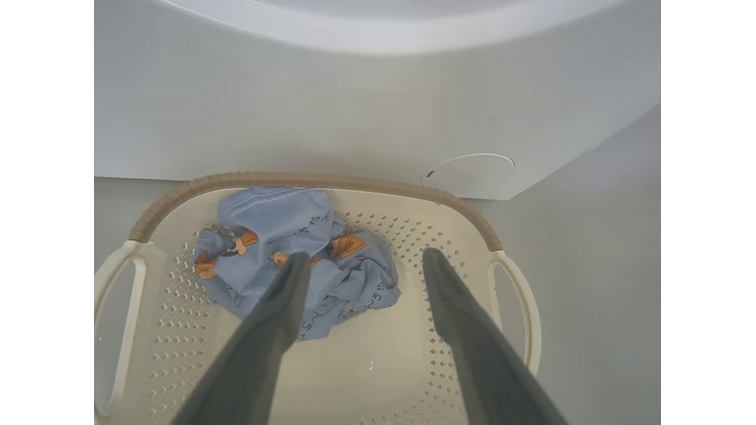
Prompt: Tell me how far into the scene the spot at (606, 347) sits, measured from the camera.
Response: Relative to the camera, the spot at (606, 347) sits at a depth of 427 mm.

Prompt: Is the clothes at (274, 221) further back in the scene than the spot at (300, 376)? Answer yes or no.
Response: no

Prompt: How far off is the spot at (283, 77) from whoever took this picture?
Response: The distance from the camera to the spot at (283, 77) is 200 mm.

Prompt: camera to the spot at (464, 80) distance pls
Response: In this image, the depth of the spot at (464, 80) is roughly 205 mm.

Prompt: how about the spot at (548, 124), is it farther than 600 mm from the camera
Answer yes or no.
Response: no

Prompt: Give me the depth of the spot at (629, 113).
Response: Judging by eye, the spot at (629, 113) is 238 mm from the camera.

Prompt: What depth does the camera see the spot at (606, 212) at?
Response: The spot at (606, 212) appears at a camera distance of 531 mm.

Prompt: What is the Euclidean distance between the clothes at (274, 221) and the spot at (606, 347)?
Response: As the crow flies, the clothes at (274, 221) to the spot at (606, 347) is 521 mm.

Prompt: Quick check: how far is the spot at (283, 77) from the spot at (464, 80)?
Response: A string stretched from the spot at (283, 77) to the spot at (464, 80) would measure 125 mm.

